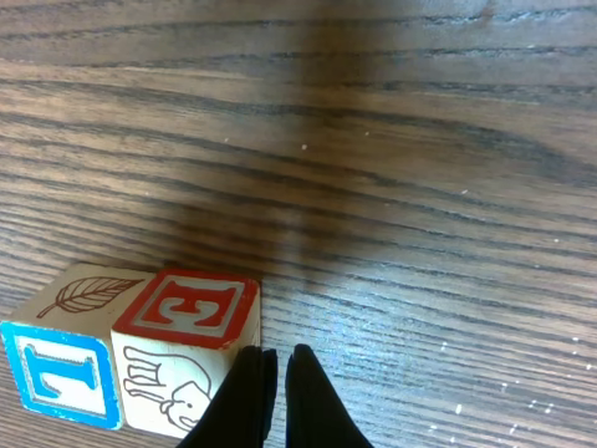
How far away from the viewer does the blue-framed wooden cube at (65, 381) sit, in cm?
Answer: 9.6 cm or so.
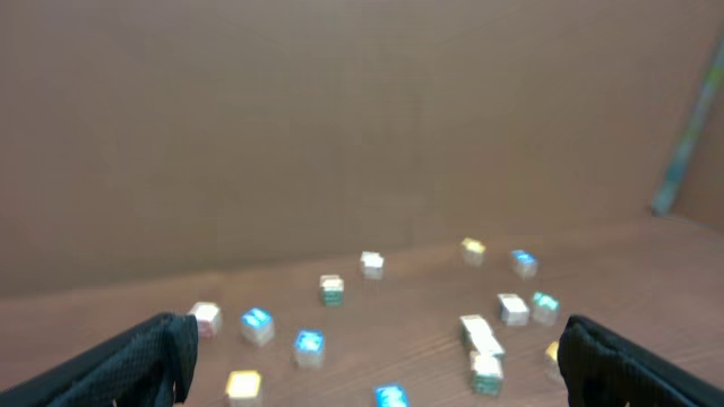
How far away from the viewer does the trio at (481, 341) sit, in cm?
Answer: 47.7 cm or so.
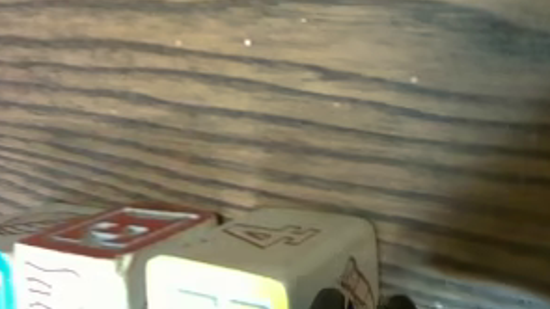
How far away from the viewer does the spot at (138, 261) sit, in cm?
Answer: 12.0 cm or so.
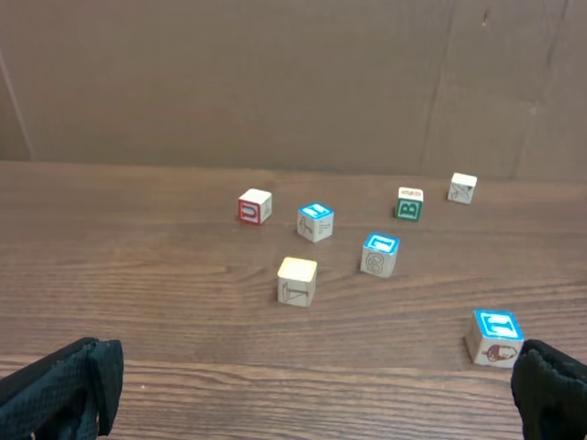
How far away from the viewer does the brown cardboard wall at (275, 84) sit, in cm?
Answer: 57.4 cm or so.
